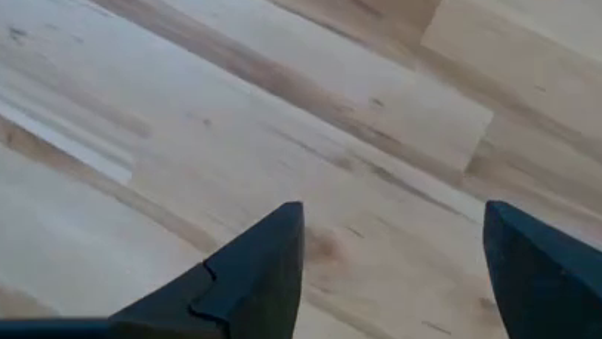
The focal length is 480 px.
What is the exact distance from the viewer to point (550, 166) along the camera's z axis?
0.749 feet

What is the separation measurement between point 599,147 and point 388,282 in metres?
0.13

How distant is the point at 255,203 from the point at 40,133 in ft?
0.46

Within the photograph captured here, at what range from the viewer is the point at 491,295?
0.800 feet

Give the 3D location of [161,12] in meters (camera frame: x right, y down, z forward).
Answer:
(-0.078, -0.089, 0.275)

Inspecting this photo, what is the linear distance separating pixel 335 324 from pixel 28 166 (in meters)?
0.21

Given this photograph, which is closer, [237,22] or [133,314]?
[133,314]

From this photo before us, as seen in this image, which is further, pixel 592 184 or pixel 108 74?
pixel 108 74

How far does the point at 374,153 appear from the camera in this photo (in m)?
0.25

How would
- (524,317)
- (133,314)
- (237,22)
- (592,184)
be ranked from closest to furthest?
(133,314) → (524,317) → (592,184) → (237,22)

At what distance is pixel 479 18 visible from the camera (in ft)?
0.75

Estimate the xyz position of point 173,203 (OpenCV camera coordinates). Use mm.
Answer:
(-72, 19, 287)

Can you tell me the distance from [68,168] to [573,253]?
11.52 inches

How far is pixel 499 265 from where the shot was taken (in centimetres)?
9.6

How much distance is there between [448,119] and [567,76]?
0.201ft

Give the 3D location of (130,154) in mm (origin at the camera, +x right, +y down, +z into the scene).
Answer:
(-98, -9, 291)

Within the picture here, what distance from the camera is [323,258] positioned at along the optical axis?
0.875 feet

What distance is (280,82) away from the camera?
261 millimetres

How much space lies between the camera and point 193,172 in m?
0.28

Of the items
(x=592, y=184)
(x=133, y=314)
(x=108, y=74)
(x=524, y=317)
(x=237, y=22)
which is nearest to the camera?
(x=133, y=314)

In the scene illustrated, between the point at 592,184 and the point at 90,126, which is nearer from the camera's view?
the point at 592,184

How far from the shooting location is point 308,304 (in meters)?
0.27

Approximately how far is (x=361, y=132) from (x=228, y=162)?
0.08 meters
